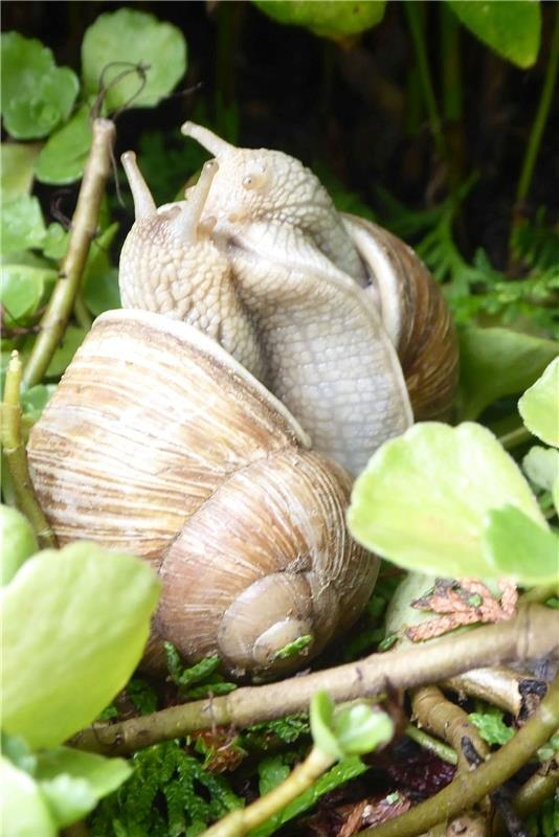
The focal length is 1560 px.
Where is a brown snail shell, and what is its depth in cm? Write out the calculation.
Pixel: (201, 493)
Edge pixels: (79, 352), (330, 637)
Span in the image = sqrt((330 - 79)**2 + (637 - 352)**2) = 380 px
Physical span ~ 4.1 cm
Distance from the camera = focal length * physical span / span in the image = 1560 * 4.1 / 380 = 16.8 cm
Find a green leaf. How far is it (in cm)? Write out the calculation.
Pixel: (438, 499)
Edge pixels: (350, 528), (519, 470)
Span in the image = sqrt((519 - 350)**2 + (528 - 470)**2) = 179 px
Physical span ~ 1.5 cm
Distance from the camera = focal length * physical span / span in the image = 1560 * 1.5 / 179 = 13.1 cm
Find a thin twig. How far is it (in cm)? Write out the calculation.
Pixel: (73, 253)
Edge pixels: (36, 383), (109, 121)
Span in the image = sqrt((109 - 36)**2 + (383 - 121)**2) = 272 px
Physical span ~ 3.5 cm
Distance from the camera = focal length * physical span / span in the image = 1560 * 3.5 / 272 = 20.1 cm
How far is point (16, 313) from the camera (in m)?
0.196
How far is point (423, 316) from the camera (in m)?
0.198
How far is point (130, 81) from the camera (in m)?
0.218
